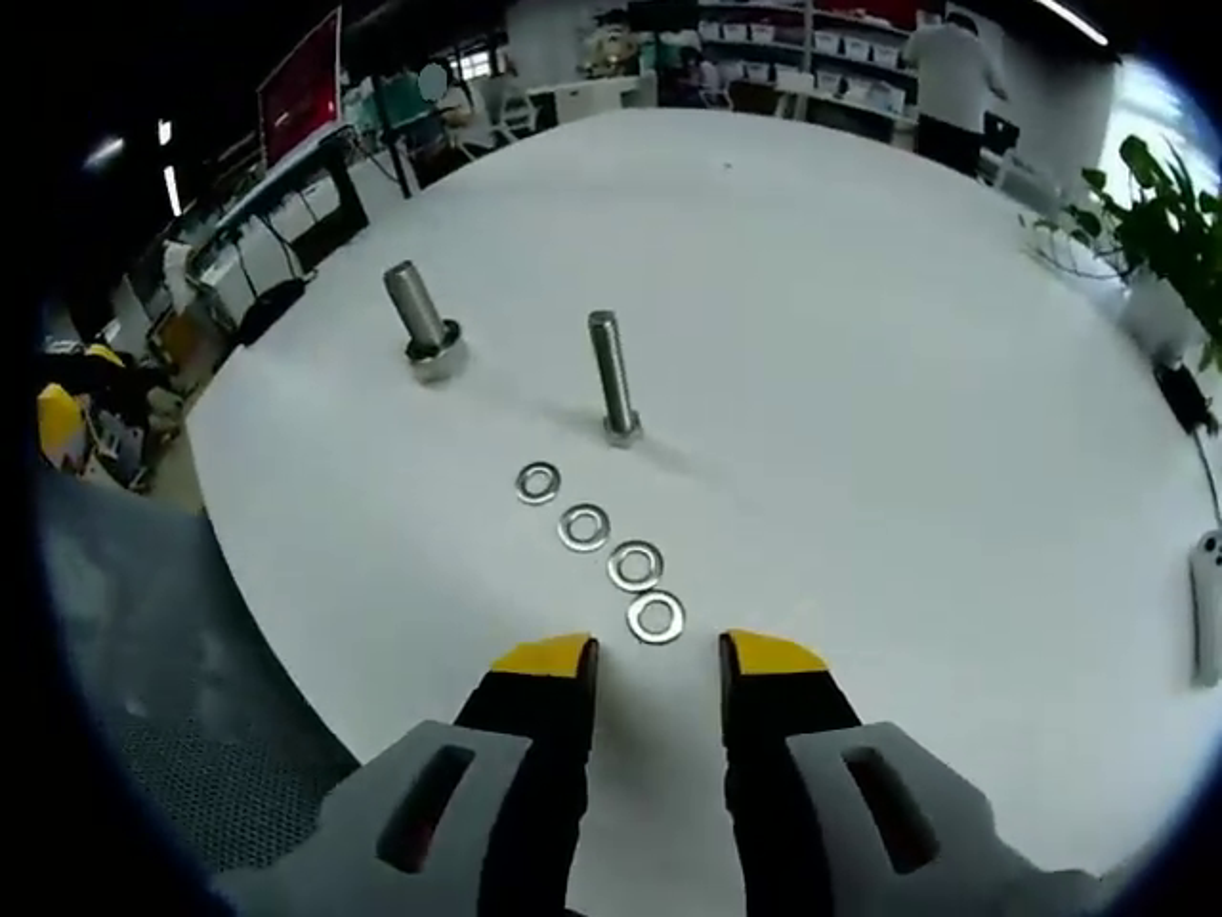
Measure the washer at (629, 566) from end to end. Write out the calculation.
Physical size ≈ 2.0 cm
Opposite edges: (608, 566), (663, 566)
Apparent size = 663 − 608 = 55 px
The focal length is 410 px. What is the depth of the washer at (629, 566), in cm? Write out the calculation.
Depth = focal length × physical size ÷ apparent size = 410 × 2.0 ÷ 55 = 14.9 cm
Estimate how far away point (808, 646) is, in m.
0.12
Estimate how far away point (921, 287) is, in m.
0.23
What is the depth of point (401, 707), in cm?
11.0
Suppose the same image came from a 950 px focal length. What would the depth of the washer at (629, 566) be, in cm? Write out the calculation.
Depth = focal length × physical size ÷ apparent size = 950 × 2.0 ÷ 55 = 34.5 cm
